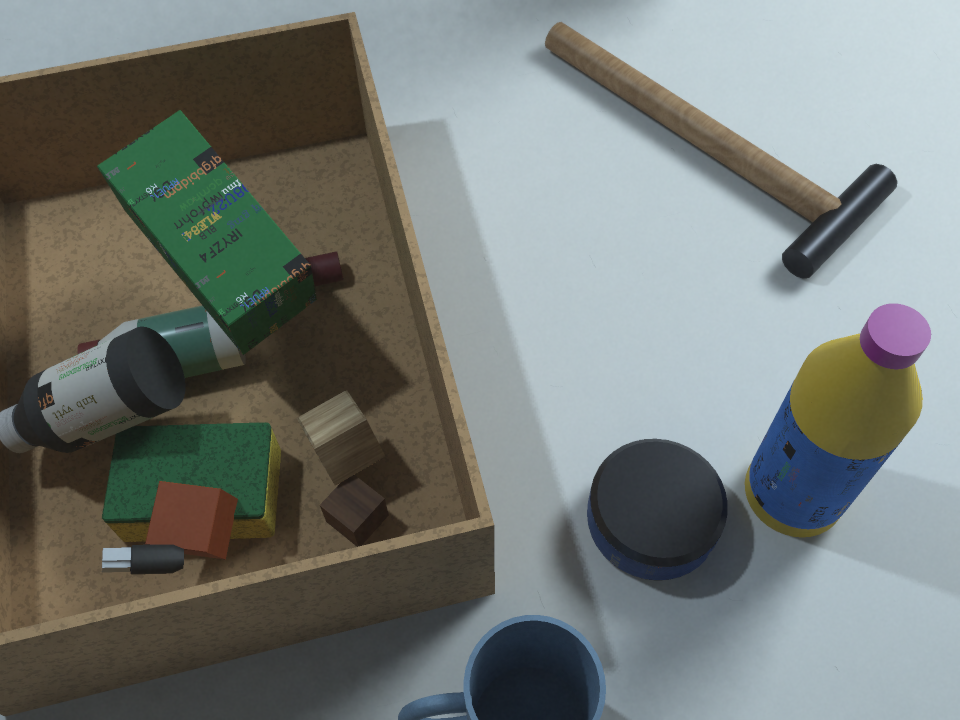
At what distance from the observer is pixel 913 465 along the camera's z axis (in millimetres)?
674

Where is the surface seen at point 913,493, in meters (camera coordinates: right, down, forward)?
(0.283, 0.087, 0.664)

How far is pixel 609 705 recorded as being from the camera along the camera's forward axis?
60.0 centimetres

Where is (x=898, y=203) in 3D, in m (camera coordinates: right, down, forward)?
(0.323, -0.121, 0.784)

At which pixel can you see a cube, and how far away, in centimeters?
[341,437], 62.0 centimeters

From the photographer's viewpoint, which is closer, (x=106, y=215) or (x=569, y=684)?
(x=569, y=684)

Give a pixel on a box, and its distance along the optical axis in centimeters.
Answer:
(211, 231), 61.7 centimeters

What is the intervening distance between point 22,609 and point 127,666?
100 millimetres

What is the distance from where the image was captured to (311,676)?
61.1 cm

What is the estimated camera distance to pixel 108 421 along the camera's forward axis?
61.4 centimetres

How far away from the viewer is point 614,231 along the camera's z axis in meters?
0.77

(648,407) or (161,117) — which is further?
(161,117)

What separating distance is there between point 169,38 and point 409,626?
1.848ft

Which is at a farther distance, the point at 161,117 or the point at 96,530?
the point at 161,117

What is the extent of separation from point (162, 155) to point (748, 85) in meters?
0.49

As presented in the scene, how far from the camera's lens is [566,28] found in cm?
84.9

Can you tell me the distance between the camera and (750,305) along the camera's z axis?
29.10 inches

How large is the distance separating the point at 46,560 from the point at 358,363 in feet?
0.78

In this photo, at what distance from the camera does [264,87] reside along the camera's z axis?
29.82 inches
